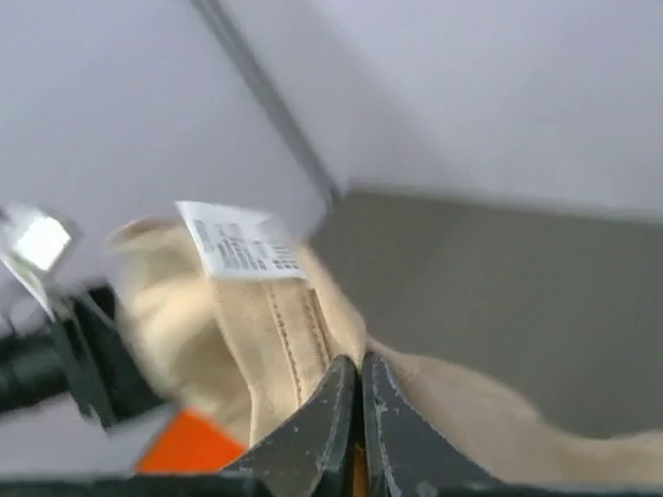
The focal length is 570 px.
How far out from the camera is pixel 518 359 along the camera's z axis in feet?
2.165

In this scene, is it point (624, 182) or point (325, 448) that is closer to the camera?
point (325, 448)

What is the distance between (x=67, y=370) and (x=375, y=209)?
0.681 meters

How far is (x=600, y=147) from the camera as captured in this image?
70.6 cm

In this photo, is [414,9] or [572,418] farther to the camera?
[414,9]

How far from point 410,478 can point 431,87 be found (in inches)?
31.12

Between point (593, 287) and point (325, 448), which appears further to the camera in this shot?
point (593, 287)

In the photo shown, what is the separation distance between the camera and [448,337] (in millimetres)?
732

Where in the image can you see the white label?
(241,242)

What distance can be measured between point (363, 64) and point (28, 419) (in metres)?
0.721

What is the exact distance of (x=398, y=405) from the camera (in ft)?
0.338

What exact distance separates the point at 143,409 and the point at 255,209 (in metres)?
0.694

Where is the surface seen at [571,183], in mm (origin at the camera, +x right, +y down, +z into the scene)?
(342, -92, 786)

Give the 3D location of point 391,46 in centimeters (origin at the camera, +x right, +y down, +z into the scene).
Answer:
(8.4, -27.7, 79.3)

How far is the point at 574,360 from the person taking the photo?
62.2 cm

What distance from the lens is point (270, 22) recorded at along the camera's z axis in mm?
906

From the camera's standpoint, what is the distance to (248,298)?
0.169 metres

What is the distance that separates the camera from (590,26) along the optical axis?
0.594m
